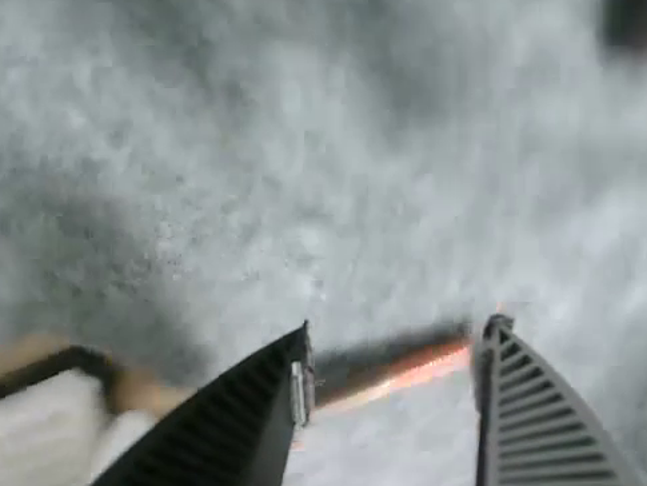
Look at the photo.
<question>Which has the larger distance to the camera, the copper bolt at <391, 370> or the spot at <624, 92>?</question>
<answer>copper bolt at <391, 370></answer>
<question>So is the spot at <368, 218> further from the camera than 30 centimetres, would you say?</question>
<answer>No</answer>
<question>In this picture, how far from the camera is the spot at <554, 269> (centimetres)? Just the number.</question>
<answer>16.5</answer>
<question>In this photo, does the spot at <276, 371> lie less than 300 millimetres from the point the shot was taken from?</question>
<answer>Yes</answer>
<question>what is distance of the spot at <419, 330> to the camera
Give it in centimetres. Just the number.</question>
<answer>17.5</answer>
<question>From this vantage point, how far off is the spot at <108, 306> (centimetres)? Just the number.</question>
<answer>17.7</answer>
